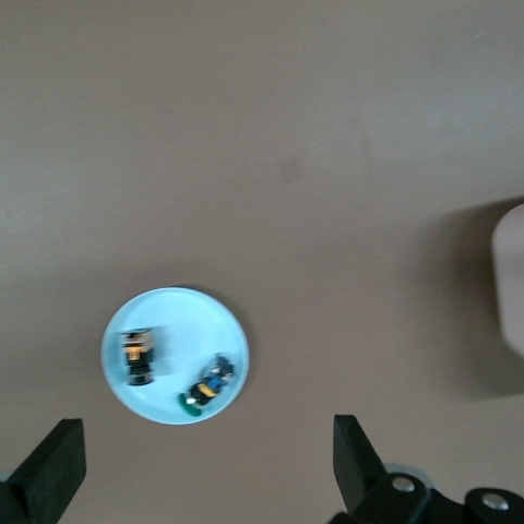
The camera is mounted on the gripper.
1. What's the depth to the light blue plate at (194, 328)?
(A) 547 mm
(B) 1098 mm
(A) 547 mm
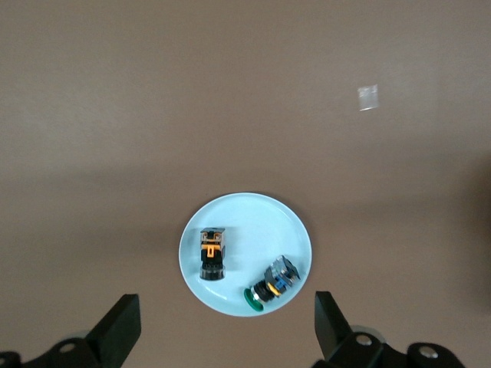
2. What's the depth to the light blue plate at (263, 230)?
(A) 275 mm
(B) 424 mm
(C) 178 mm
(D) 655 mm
(B) 424 mm
